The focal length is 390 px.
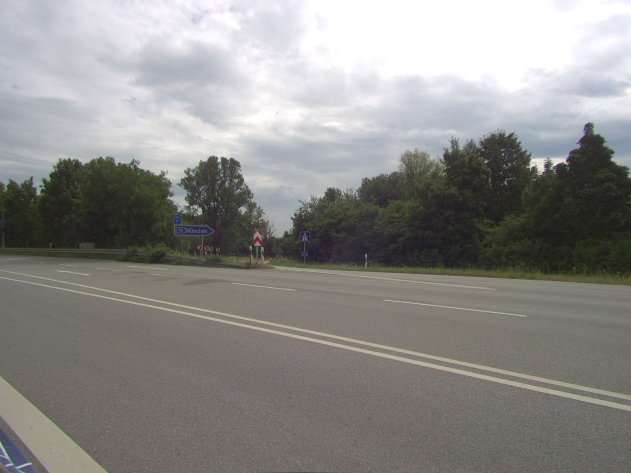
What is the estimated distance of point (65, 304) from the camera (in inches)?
353

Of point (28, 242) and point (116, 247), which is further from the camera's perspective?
point (28, 242)

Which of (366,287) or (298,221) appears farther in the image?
(298,221)

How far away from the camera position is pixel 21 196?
45709 millimetres

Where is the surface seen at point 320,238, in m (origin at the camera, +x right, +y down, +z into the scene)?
(0.46, 0.22, 38.55)

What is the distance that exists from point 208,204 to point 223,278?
59239 mm

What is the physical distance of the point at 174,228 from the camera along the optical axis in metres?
30.4

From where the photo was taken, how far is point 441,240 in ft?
93.9

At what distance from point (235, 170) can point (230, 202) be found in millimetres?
6141

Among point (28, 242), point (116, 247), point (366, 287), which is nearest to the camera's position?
point (366, 287)

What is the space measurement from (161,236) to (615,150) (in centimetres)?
2946

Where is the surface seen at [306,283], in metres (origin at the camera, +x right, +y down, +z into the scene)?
(-0.31, 1.55, 13.42)

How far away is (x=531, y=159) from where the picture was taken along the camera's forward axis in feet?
114

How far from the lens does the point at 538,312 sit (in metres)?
7.63

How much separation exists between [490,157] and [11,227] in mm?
54860

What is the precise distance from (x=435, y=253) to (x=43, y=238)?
137ft

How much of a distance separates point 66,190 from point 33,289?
114ft

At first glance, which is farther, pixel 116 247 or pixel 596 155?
pixel 116 247

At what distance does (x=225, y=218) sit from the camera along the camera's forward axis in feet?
215

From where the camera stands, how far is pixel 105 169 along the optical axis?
101 feet

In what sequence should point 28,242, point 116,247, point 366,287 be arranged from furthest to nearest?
point 28,242 → point 116,247 → point 366,287

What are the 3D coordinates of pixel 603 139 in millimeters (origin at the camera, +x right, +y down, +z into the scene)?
(16479, -5389, 22960)

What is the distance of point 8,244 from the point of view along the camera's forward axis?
49.0m
